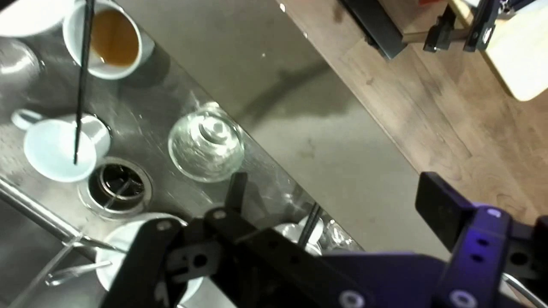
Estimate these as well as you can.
Taking the surface at [154, 227] as the closer one, how much farther is the surface at [173, 14] (inches)? Return JSON.
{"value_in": 5.8}
Which is further into the scene, the surface at [464, 168] or the surface at [159, 164]? Return JSON.
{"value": "surface at [464, 168]"}
For the log: distance between the surface at [173, 14] and the surface at [154, 227] (inches)? Return JSON.
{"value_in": 8.1}
If I drew a straight line from the surface at [464, 168] to the surface at [460, 108], how long would it be (inches)? Return JSON.
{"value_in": 11.5}
From the camera's point of view, how much farther is the surface at [460, 108] than the surface at [129, 231] (inches)? Return JSON.
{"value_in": 33.2}
From this vantage point, how far off is the surface at [212, 265] (inches)? Return JSON.
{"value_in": 4.6}
